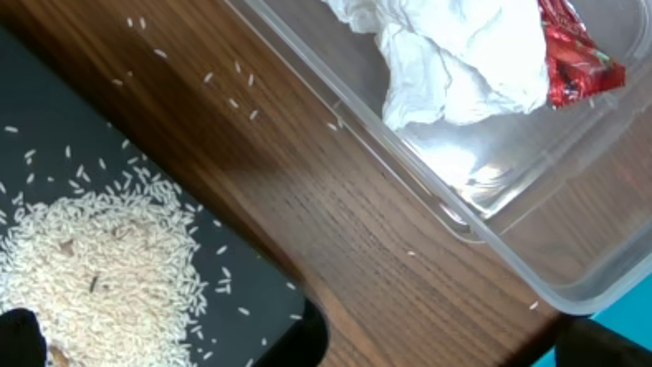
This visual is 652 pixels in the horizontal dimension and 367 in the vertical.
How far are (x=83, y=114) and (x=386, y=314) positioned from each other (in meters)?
0.21

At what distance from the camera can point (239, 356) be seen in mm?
318

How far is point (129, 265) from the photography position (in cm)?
30.0

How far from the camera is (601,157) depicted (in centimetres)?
31.7

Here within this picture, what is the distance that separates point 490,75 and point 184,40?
160 mm

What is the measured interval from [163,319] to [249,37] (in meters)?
0.17

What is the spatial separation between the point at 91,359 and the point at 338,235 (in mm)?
159

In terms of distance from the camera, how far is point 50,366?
0.31 metres

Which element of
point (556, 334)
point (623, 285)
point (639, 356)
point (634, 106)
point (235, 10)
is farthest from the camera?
point (556, 334)

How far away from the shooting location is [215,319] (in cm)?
31.2

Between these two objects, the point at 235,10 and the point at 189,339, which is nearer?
the point at 235,10

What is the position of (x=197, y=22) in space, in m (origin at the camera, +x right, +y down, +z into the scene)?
(-0.069, -0.087, 0.283)

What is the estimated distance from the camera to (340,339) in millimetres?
326

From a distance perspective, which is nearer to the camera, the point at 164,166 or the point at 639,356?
the point at 639,356

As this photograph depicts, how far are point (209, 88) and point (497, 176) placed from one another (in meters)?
0.17

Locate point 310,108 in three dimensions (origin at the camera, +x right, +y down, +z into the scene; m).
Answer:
(-0.009, -0.042, 0.298)

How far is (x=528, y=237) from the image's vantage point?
1.060 ft

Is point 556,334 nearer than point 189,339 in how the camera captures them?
No

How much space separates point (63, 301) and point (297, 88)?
7.01 inches

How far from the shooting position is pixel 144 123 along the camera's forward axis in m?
0.29

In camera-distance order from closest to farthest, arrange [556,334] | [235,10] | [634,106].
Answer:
[235,10]
[634,106]
[556,334]

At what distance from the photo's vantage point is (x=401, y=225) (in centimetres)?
31.5

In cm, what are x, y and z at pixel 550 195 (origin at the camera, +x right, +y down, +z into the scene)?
(13.0, 0.7, 31.9)
